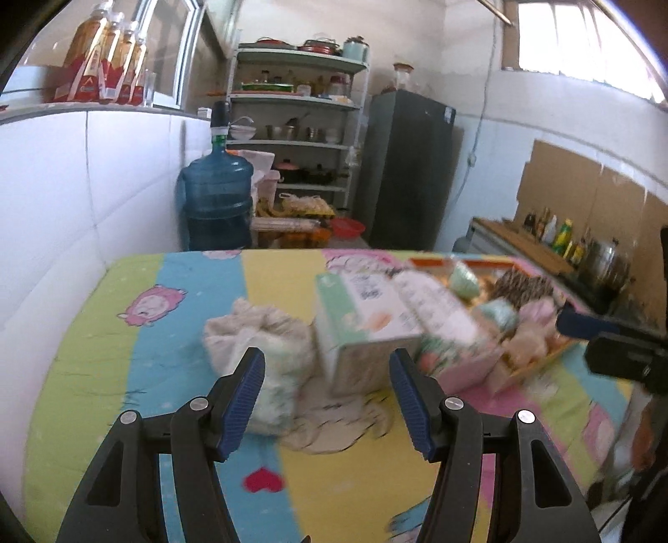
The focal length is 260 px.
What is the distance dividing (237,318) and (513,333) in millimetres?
322

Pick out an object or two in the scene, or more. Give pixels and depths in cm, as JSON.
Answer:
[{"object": "striped bench", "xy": [125, 376], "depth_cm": 17.2}, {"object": "tissue packs", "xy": [363, 330], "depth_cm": 17.7}]

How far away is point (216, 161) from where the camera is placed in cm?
76.1

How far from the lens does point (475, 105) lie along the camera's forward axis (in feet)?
4.939

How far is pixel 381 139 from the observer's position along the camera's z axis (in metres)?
1.741

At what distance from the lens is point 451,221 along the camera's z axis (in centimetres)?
207.1

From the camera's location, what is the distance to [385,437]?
0.172m

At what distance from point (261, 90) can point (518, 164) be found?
1.886 metres

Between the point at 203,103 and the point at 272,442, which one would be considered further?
the point at 203,103

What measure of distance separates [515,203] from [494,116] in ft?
2.417

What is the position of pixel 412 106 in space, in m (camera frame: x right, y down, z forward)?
(0.613, -1.320, 1.491)

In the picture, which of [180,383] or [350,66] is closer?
[180,383]

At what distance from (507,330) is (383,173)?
1.770 m

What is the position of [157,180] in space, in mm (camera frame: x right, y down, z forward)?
(-462, -283, 538)

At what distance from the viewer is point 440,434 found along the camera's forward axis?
6.4 cm

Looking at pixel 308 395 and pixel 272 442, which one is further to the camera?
pixel 308 395

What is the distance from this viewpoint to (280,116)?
176.1cm

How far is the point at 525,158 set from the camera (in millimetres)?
1226
